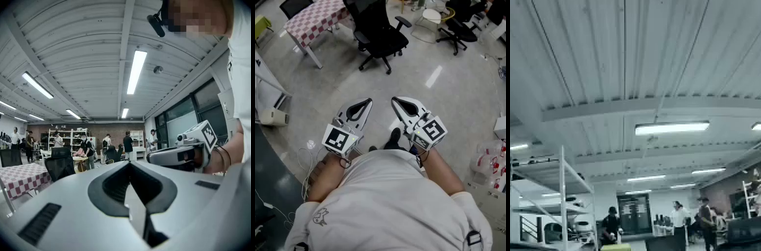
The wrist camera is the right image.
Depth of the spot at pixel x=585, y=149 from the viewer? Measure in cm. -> 380.9 centimetres
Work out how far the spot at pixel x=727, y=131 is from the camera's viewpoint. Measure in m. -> 3.985 metres
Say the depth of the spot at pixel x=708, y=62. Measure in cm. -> 220.5 centimetres
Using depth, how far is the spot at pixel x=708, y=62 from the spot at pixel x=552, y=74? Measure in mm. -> 1871 millimetres
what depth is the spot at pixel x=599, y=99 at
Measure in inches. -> 98.7 inches
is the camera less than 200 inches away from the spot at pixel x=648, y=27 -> yes
